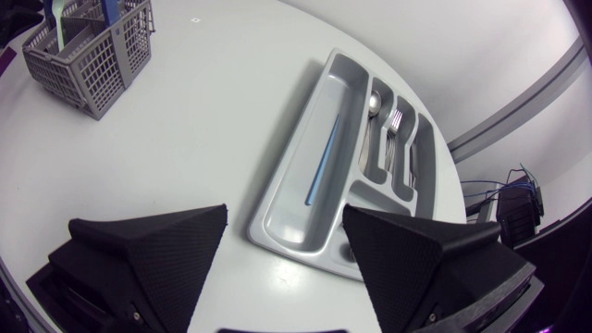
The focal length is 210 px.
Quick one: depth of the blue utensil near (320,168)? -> around 29.4 centimetres
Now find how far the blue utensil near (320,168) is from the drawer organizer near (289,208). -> around 7.5 centimetres
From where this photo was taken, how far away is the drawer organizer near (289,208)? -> around 25.5 centimetres
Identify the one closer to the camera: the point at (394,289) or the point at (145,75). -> the point at (394,289)
